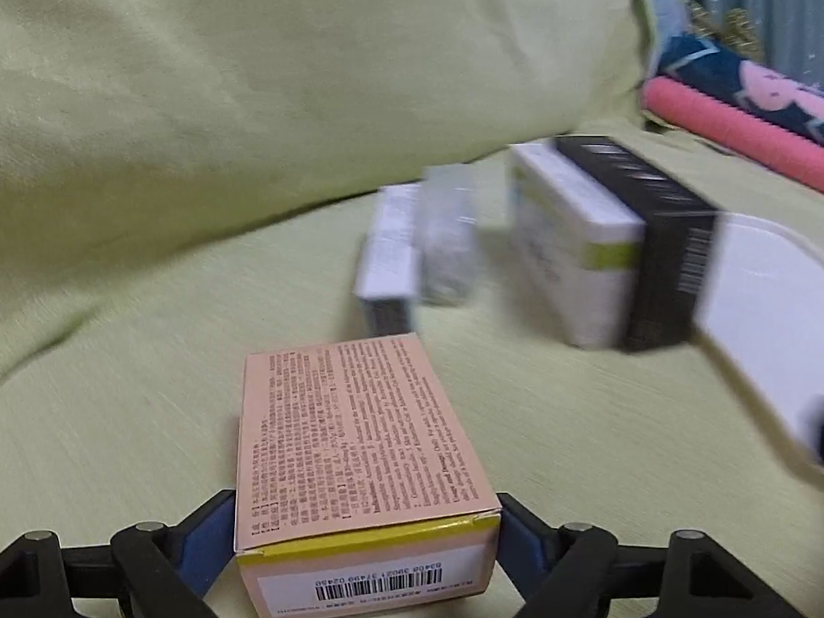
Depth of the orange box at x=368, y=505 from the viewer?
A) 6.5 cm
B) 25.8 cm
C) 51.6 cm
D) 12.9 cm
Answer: D
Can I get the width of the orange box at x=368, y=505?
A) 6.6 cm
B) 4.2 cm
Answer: A
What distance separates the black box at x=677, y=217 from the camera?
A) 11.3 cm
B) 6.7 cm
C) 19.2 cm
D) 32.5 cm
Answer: C
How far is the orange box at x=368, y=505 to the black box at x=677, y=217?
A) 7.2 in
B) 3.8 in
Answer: A
